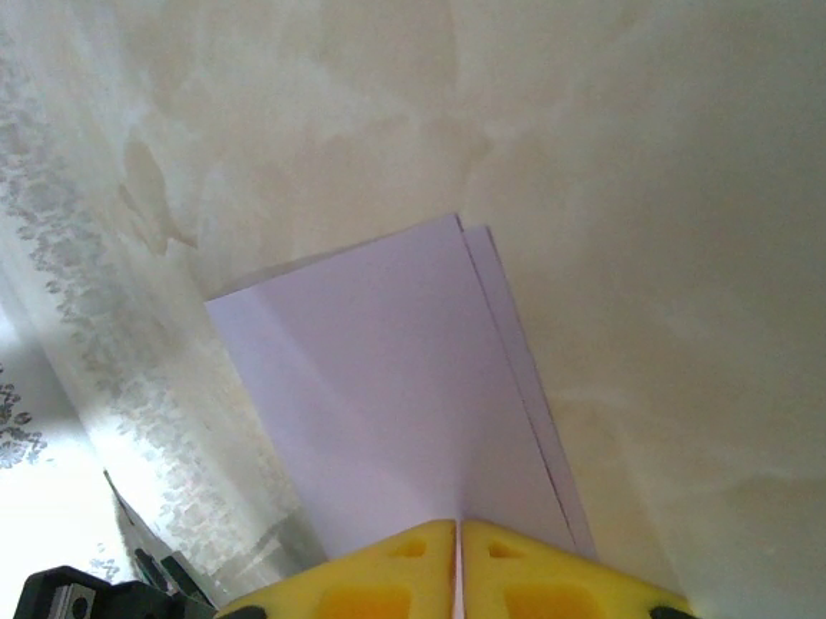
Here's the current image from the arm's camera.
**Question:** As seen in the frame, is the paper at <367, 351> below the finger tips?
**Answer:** No.

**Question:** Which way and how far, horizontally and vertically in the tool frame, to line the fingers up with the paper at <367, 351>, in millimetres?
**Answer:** 15 millimetres to the left, then 30 millimetres up.

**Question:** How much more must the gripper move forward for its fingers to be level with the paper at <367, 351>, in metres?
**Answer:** 0.013 metres.

